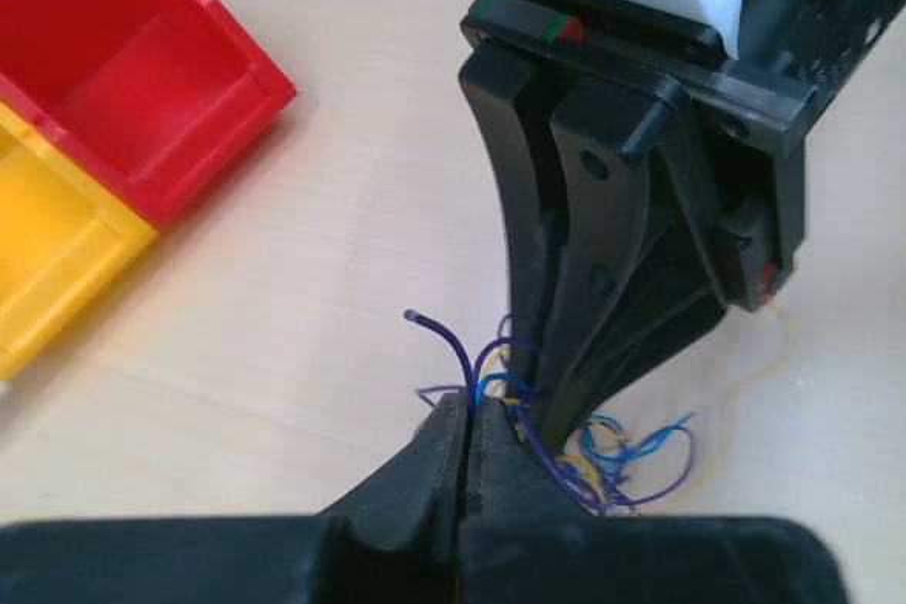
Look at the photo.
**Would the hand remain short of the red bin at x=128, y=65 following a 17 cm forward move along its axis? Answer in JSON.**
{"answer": true}

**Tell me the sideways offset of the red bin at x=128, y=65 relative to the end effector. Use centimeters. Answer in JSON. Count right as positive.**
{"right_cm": -25.9}

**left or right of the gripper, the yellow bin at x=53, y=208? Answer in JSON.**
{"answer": "left"}

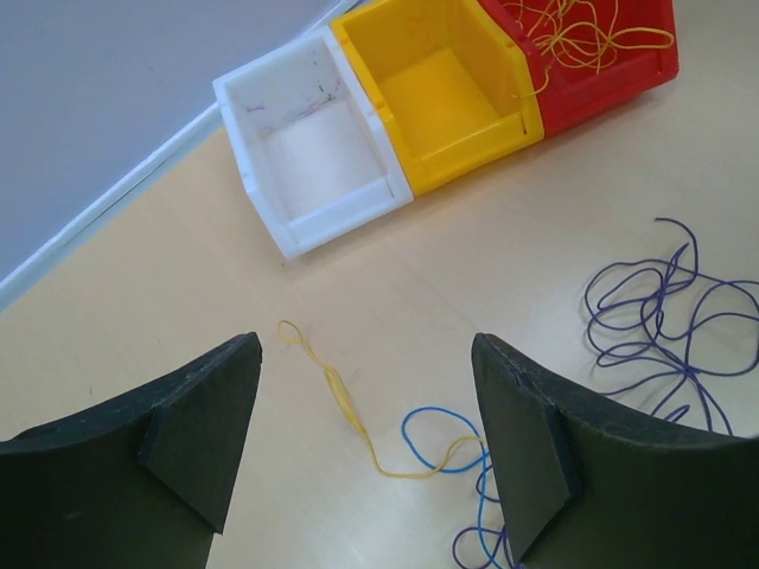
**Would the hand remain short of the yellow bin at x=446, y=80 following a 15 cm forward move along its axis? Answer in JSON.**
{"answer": true}

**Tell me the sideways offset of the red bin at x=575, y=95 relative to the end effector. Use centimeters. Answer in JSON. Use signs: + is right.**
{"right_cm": 16.3}

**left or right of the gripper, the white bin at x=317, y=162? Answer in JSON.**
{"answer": "left"}

